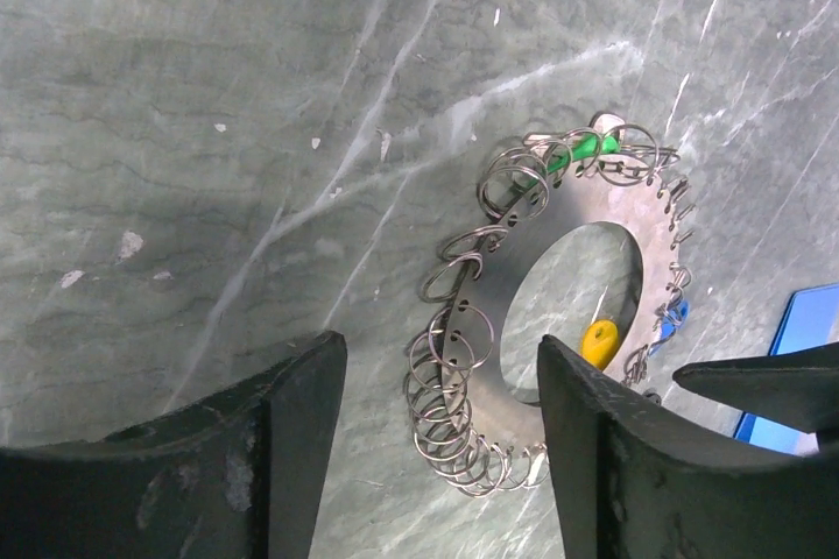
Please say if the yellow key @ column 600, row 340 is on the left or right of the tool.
Right

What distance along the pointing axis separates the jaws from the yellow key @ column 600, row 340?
54 mm

